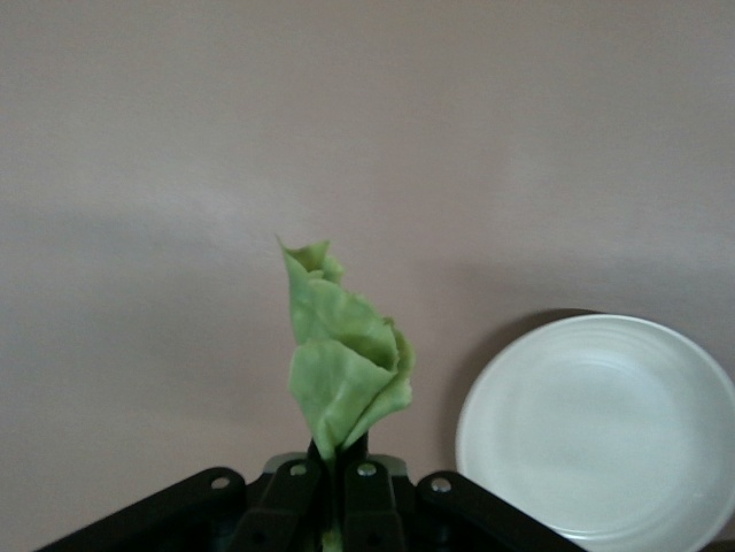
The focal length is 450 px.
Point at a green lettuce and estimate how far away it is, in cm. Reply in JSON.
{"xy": [342, 358], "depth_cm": 13.4}
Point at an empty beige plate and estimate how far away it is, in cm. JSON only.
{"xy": [597, 427], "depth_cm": 33.6}
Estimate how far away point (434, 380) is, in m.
0.35
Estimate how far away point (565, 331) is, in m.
0.33
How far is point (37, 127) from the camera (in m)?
0.36
